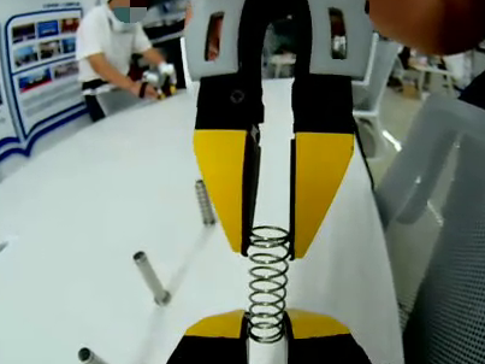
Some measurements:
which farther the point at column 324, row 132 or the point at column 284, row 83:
point at column 284, row 83
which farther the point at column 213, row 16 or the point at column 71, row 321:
point at column 71, row 321
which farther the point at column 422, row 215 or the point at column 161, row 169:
point at column 161, row 169
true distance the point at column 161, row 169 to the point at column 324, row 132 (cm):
44
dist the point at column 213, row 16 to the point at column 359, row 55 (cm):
6
